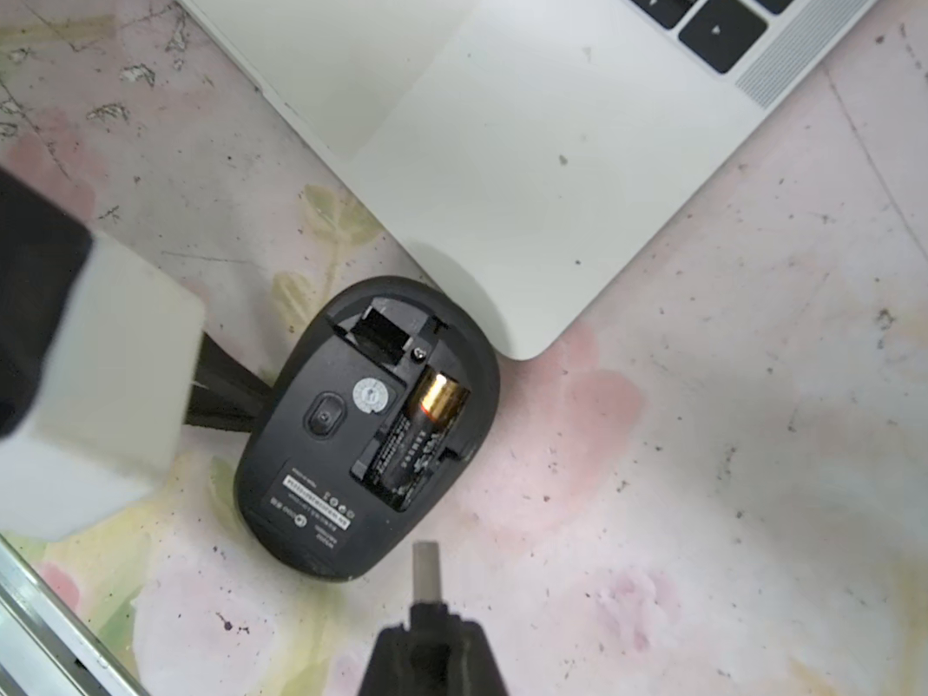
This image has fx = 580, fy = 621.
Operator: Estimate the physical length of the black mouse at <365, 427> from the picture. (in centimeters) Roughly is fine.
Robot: 9 centimeters.
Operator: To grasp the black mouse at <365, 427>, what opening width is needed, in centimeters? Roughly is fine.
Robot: 6 centimeters.
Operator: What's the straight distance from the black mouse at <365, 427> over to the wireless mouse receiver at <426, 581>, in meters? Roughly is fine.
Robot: 0.08 meters.
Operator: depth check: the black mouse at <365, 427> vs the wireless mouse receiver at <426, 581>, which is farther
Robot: The black mouse.
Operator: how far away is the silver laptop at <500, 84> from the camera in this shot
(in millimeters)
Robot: 177 millimeters.
